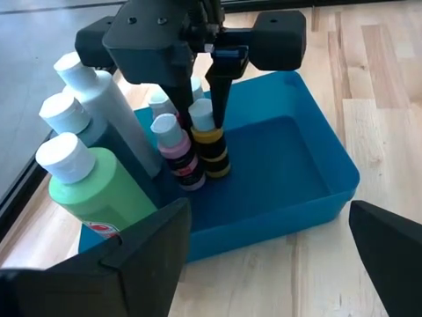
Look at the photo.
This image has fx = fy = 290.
how much do we shift the wrist sideways to center the fingers on the yellow bottle @ 209,150 Left 49 millimeters.
Which is closest to the gripper fingers — the green bottle @ 94,188 or the pink bottle @ 174,152? The green bottle.
From where this photo was taken, how far away is the yellow bottle @ 209,150? 309 millimeters.
